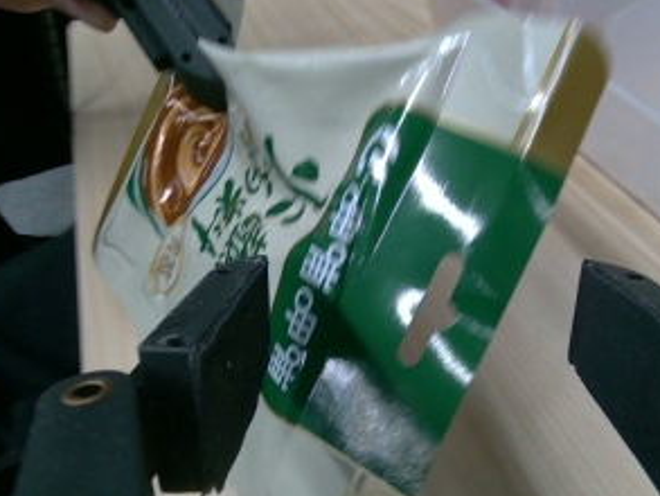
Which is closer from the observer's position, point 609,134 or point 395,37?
point 609,134

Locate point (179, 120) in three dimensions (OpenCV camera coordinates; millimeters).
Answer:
(-54, -46, 181)

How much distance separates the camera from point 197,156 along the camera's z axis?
175mm

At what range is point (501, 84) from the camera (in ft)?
0.311

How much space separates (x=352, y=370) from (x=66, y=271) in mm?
261

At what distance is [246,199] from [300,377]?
60mm

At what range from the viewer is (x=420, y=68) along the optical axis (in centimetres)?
10.6

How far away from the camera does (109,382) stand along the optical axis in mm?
65

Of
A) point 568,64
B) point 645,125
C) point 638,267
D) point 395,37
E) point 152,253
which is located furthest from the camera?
point 395,37

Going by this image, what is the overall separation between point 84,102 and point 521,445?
362 millimetres

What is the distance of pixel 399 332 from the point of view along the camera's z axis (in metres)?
0.103

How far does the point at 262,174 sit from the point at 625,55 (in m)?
0.181

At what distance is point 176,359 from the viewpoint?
64mm

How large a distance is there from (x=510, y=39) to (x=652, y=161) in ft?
0.278

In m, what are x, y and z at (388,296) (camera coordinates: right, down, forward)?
(0.013, 0.010, 0.105)

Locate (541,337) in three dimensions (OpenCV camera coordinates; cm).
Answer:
(7.1, 3.0, 15.7)

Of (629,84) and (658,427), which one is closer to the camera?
(658,427)

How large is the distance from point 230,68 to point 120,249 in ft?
0.302

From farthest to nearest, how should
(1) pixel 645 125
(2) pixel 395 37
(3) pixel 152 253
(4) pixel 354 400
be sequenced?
(2) pixel 395 37 → (3) pixel 152 253 → (1) pixel 645 125 → (4) pixel 354 400

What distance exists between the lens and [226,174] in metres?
0.162

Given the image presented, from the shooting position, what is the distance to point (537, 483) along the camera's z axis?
134mm

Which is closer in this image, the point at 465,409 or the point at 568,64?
the point at 568,64

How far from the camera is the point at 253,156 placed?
0.153m
